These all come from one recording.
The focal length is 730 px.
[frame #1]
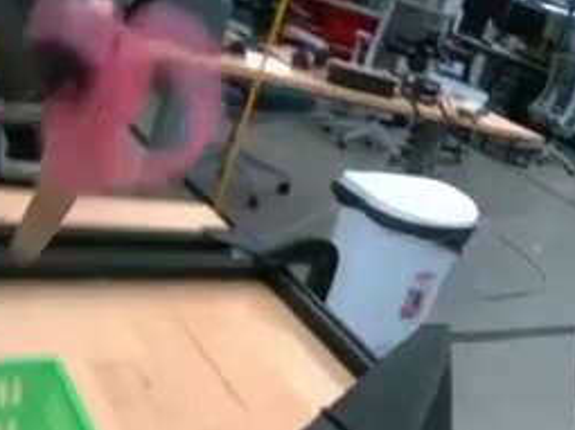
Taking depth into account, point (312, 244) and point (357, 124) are 4.42 meters apart.
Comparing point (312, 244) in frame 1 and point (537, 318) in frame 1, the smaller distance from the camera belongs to point (312, 244) in frame 1.
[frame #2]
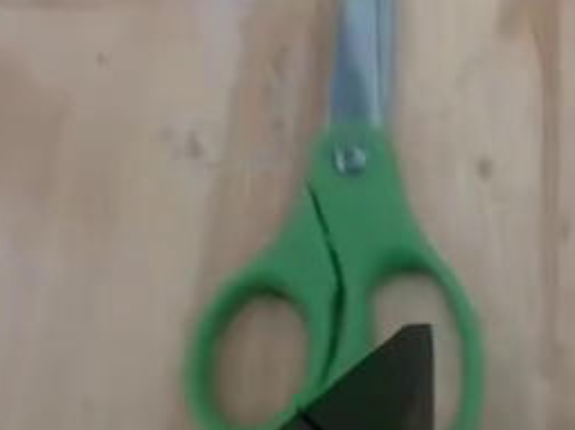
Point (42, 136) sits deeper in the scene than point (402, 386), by 0.10 meters.
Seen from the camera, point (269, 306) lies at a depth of 0.15 meters.
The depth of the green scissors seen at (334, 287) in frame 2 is 0.15 meters.
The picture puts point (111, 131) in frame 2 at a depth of 0.17 meters.
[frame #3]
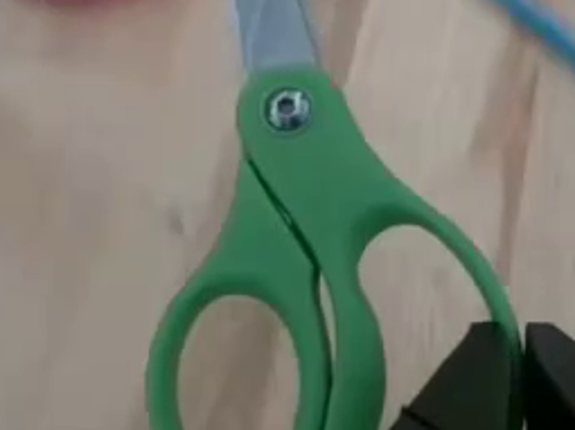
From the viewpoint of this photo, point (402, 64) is 0.19 meters away.
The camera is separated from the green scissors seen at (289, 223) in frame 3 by 0.12 meters.
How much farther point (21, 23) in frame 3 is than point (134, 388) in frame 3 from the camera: 0.04 meters.
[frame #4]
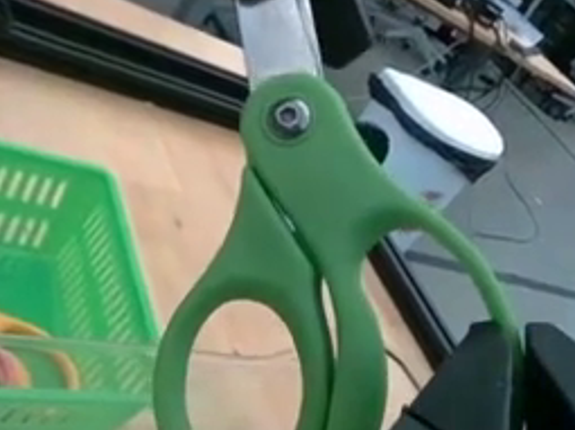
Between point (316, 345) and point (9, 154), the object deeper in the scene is point (9, 154).
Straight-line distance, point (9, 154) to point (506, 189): 3.64 meters.
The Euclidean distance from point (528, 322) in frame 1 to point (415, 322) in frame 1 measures 0.99 meters.
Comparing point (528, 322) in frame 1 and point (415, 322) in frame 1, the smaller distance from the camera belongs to point (415, 322) in frame 1.
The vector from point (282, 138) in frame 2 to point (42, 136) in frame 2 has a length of 0.05 meters.
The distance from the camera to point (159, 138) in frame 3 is 0.19 meters.
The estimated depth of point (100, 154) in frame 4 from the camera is 0.53 meters.
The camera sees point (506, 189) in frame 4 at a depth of 3.79 meters.
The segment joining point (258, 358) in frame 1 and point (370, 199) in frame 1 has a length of 1.44 meters.
